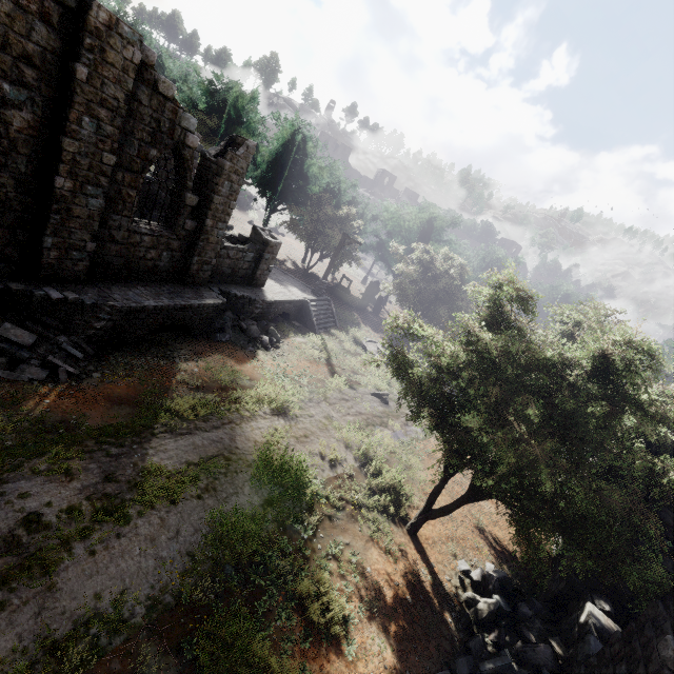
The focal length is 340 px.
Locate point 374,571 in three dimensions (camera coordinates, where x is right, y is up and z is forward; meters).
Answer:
(0.91, -5.68, 8.16)

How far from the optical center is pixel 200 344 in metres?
13.8

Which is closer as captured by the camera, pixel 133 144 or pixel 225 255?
pixel 133 144

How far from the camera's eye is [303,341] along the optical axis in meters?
19.6

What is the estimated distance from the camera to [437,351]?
7223 millimetres

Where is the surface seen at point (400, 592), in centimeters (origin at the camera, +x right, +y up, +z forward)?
(151, -606, 800)

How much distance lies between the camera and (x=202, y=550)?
6.57 meters

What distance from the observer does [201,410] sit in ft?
32.9

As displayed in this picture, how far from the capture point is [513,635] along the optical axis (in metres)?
8.02

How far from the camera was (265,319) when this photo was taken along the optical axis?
1866 centimetres

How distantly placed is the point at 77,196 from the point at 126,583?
9.54 metres

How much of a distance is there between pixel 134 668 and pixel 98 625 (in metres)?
0.80

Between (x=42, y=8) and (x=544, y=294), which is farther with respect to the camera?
(x=544, y=294)

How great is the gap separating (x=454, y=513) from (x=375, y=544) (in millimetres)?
4393

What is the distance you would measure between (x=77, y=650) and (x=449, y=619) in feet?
24.4

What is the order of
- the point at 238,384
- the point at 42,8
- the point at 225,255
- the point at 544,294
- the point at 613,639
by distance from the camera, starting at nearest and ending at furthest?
the point at 613,639 → the point at 42,8 → the point at 238,384 → the point at 225,255 → the point at 544,294

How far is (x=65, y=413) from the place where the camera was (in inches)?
313

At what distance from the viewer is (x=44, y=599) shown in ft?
16.1

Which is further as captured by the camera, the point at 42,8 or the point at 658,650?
the point at 42,8

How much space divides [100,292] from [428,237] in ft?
118

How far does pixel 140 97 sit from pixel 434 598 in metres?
15.5

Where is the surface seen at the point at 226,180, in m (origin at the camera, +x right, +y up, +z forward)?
(-4.39, 6.24, 13.45)

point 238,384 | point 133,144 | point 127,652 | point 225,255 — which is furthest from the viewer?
point 225,255
